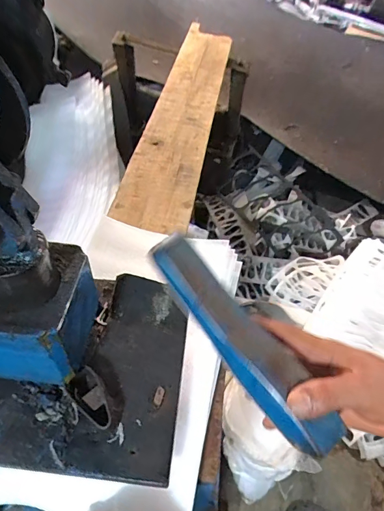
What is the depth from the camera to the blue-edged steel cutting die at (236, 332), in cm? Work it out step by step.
Opposite edges: (162, 240), (330, 449)
Actual size across the view: about 22.8 cm
Size in pixels = sqrt((330 - 162)^2 + (449 - 240)^2) = 268 px
Focal length: about 390 px
Distance from the camera = focal length * actual size / size in pixels = 390 * 22.8 / 268 = 33.2 cm
